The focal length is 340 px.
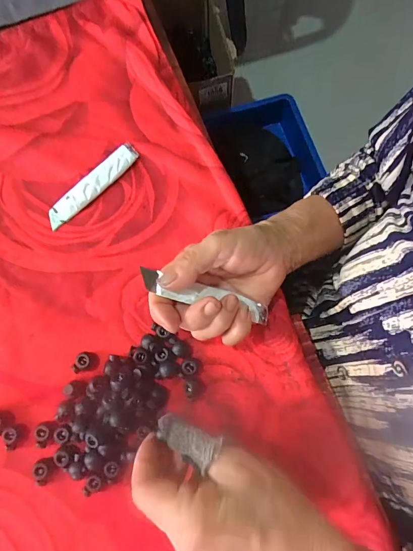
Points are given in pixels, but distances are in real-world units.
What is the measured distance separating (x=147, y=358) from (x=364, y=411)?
18.8cm

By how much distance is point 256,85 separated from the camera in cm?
108.1

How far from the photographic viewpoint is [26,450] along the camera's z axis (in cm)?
28.5

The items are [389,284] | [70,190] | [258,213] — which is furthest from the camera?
[258,213]

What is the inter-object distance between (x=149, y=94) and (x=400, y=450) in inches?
15.46

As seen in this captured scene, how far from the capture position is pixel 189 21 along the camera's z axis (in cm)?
72.9

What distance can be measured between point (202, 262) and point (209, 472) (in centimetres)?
14.1

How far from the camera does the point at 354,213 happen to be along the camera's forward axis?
0.322 m

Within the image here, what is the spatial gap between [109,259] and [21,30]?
0.286 meters

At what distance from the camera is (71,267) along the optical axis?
1.047 ft

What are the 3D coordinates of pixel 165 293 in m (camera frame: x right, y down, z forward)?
(-0.032, 0.014, 0.262)

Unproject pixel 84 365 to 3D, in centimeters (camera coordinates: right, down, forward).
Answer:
(-10.3, 7.6, 28.8)

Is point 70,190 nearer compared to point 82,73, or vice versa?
point 70,190

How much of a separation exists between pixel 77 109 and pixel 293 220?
0.833 ft

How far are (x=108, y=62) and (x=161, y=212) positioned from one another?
18.7 cm

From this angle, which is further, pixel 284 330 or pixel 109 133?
pixel 109 133

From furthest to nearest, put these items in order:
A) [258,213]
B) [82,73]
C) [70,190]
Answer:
[258,213]
[82,73]
[70,190]

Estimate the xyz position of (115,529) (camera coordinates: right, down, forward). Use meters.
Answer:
(-0.073, 0.204, 0.274)

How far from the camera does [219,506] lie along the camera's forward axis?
0.195m

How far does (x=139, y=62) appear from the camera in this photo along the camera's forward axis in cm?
36.5

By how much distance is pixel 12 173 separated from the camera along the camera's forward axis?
341 mm

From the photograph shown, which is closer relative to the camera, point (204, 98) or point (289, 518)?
point (289, 518)

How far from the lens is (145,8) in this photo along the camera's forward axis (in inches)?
15.14
